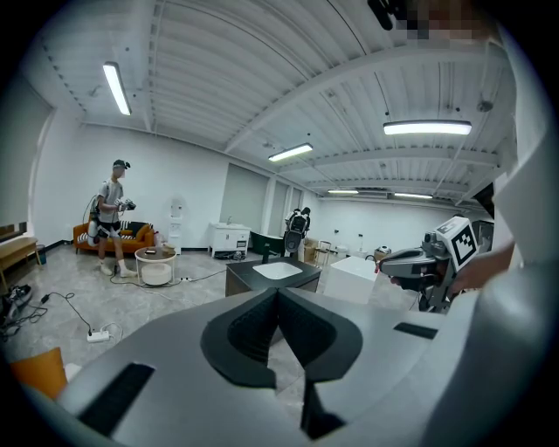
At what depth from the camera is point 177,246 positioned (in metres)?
2.54

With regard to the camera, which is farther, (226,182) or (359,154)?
(226,182)

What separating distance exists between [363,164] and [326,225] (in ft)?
11.05

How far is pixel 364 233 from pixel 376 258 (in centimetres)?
120.4

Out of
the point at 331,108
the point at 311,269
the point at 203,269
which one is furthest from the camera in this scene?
the point at 203,269

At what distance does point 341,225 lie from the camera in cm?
530.9

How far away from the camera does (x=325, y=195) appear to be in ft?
18.59

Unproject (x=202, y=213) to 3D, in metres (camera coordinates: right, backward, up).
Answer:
(-1.881, -3.070, 0.274)

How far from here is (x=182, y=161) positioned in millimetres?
2574

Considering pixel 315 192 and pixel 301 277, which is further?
pixel 315 192

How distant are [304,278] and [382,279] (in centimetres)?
347.9

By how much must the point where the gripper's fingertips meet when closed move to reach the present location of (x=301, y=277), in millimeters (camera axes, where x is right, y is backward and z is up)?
(197, -920, -382)

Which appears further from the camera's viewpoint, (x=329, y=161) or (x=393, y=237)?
(x=393, y=237)

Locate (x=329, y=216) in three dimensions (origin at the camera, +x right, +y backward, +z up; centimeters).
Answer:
(239.4, -572.5, 37.2)

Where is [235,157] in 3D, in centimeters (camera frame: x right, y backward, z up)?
(-114.2, -332.9, 184.6)

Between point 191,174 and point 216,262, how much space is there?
2193 mm

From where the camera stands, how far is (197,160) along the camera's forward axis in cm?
281.7

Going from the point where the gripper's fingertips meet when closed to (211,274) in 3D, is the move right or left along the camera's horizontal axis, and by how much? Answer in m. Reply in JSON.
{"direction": "left", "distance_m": 1.166}

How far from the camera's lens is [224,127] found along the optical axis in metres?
2.30

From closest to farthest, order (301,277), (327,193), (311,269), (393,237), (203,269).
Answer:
(301,277) → (311,269) → (203,269) → (393,237) → (327,193)

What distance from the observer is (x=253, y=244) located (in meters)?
3.89

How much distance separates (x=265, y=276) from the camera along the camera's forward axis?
0.95 m

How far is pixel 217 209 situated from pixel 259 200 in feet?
4.85

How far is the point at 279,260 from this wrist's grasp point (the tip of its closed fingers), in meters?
1.32

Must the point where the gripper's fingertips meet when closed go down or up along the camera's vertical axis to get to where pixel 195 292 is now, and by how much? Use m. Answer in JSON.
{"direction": "down", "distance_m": 0.884}

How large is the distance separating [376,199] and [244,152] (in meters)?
4.88

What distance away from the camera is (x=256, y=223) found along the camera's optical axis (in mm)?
4353
